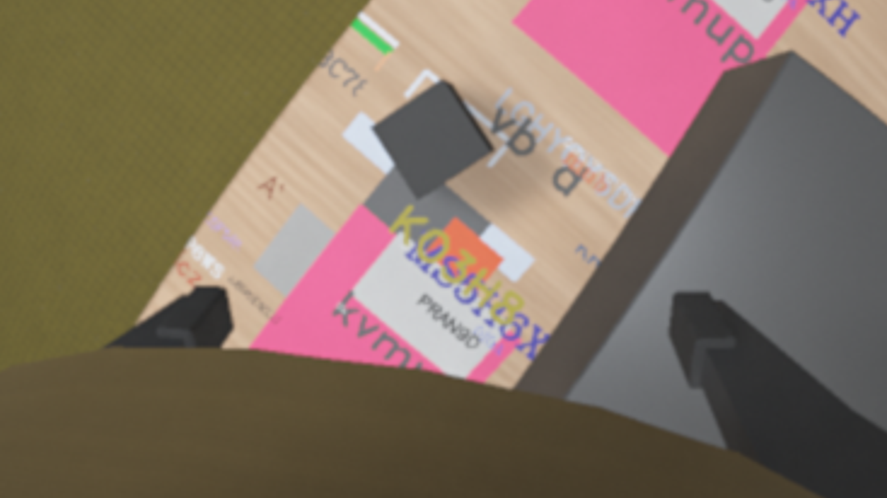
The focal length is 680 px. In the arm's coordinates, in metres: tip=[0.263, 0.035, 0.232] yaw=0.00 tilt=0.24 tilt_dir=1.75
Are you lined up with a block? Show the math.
Block: at (433, 139)
Spot straight below the gripper: (496, 211)
Error right in the image: about -0.019 m
Error up in the image: about 0.027 m
Image right, in the arm's axes = (cos(yaw), sin(yaw)) = (cos(0.00), sin(0.00)) = (1.000, 0.000)
Image up, in the arm's axes = (-sin(yaw), cos(yaw)) = (0.000, 1.000)
Move = error right * image right + error up * image up = -0.019 * (1.000, 0.000) + 0.027 * (0.000, 1.000) = (-0.019, 0.027) m
New position = tip + move = (0.263, 0.035) + (-0.019, 0.027) = (0.244, 0.062) m
Length of the move = sqrt((-0.019)^2 + 0.027^2) = 0.033 m
Lined up (within 0.02 m)? 0.033 >= 0.02, so no
